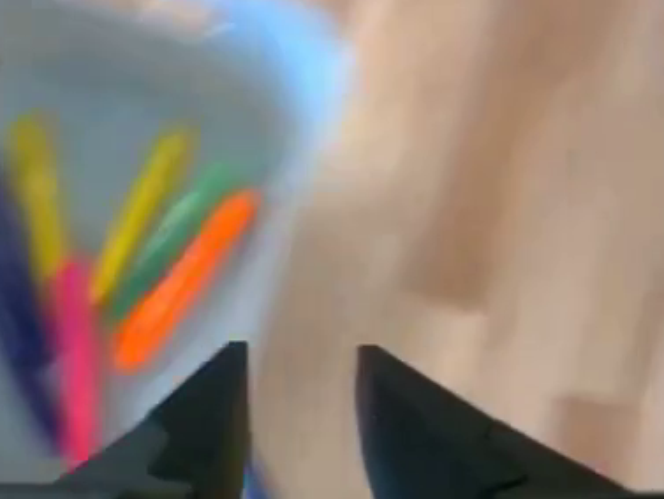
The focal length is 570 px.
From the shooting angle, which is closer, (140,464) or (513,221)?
(140,464)

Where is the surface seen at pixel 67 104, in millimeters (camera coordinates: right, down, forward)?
(-106, -58, 220)

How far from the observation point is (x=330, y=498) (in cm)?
23.2

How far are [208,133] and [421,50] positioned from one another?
3.96 inches

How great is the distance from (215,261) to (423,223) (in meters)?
0.09

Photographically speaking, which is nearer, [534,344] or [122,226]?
[122,226]

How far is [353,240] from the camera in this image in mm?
244

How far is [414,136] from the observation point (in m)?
0.25

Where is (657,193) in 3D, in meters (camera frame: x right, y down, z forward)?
(0.144, -0.025, 0.274)

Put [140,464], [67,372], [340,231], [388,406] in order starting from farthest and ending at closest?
[340,231], [67,372], [388,406], [140,464]

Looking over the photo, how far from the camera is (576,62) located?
0.893 feet

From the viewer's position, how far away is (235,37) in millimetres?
180

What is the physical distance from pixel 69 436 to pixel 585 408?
216 mm

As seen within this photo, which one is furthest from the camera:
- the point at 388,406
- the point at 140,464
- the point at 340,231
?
the point at 340,231

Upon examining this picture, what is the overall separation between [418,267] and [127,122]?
0.13m

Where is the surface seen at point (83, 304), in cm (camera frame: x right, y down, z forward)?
(-9.6, 2.1, 21.0)

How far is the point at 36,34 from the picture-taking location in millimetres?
219

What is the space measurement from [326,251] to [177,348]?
7.3 centimetres

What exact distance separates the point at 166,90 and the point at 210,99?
0.72 inches

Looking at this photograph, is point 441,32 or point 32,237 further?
point 441,32

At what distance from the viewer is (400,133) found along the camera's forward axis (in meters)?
0.25

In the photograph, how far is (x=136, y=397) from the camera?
21.7cm

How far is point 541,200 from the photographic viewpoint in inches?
10.34
